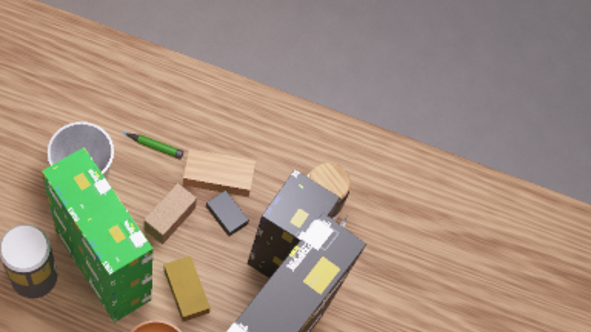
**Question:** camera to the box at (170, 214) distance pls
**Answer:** 1.33 m

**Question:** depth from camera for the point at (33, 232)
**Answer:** 1.21 m

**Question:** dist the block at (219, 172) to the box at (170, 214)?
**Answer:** 0.10 m

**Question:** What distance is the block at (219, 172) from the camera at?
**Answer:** 1.38 m

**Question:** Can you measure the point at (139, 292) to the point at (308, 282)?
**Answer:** 0.29 m

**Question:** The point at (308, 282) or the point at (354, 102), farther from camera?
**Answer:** the point at (354, 102)

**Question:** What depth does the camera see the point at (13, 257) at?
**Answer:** 1.19 m

